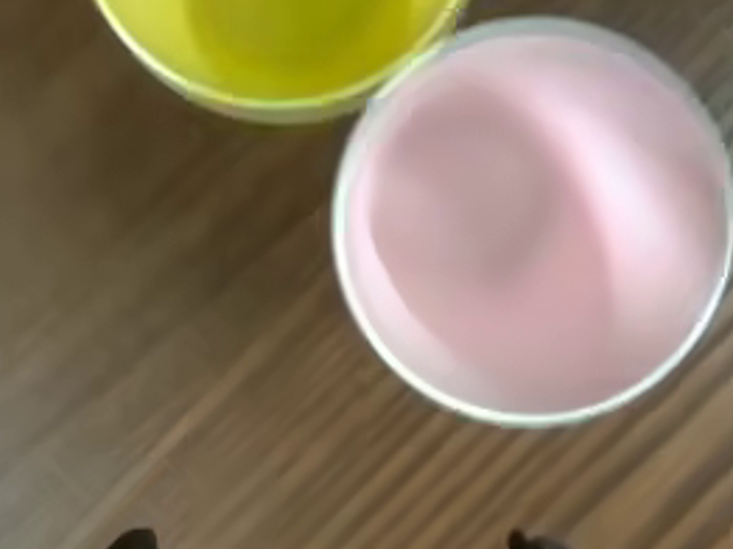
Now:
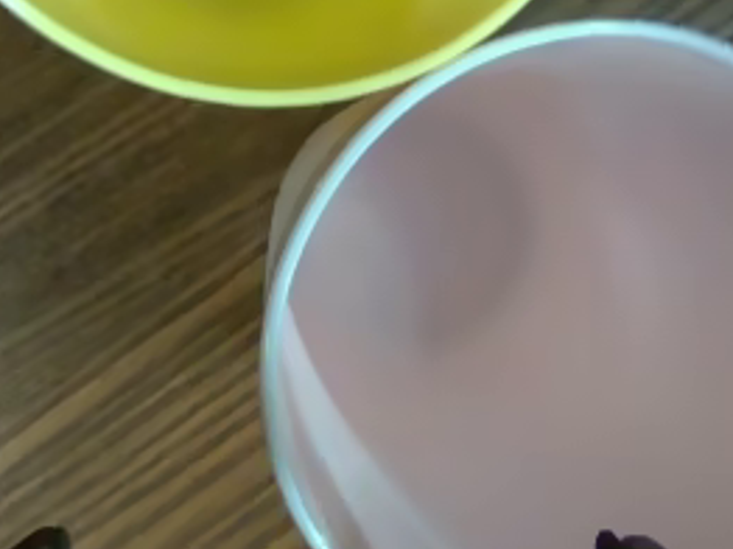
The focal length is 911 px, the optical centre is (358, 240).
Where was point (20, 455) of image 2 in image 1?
[219, 398]
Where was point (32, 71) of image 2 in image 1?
[189, 137]
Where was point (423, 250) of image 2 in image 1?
[474, 213]
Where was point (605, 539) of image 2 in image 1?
on the gripper
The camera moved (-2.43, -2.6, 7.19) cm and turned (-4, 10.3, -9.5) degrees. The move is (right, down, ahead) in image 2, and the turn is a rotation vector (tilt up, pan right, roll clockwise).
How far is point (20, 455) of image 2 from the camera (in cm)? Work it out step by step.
Same point in image 1: (219, 398)
Lens distortion: small
Corrected for the turn = (219, 398) rotated by (4, -10.3, 9.5) degrees = (27, 299)
Parallax in y = 299 − 455 = -156 px
Pixels from centre = 299 − 240 = 59 px
Depth = (focal length × move down − pixels from centre × move ahead) / parallax = (911 × (-2.6) − 59 × 7.19) / (-156) = (-2368.6 − 424.21) / (-156) = -2792.81 / (-156) = 17.9 cm
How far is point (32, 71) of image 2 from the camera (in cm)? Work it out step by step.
Same point in image 1: (189, 137)
Lens distortion: small
Corrected for the turn = (189, 137) rotated by (4, -10.3, 9.5) degrees = (36, 23)
Parallax in y = 23 − 71 = -48 px
Pixels from centre = 23 − 240 = -217 px
Depth = (focal length × move down − pixels from centre × move ahead) / parallax = (911 × (-2.6) − (-217) × 7.19) / (-48) = (-2368.6 − (-1560.23)) / (-48) = -808.37 / (-48) = 16.8 cm
